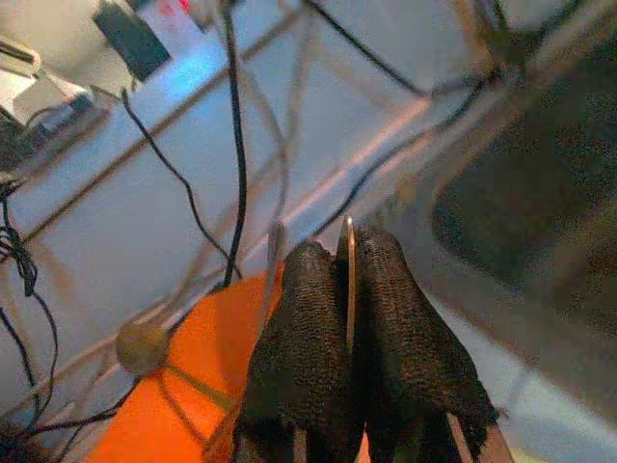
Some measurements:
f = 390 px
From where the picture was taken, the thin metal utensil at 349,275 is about 8 cm away.
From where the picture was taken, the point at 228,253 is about 43 cm away.
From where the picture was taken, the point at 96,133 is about 36 cm away.
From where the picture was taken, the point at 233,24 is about 36 cm away.
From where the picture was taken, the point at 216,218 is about 42 cm away.
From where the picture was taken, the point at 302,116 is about 42 cm away.
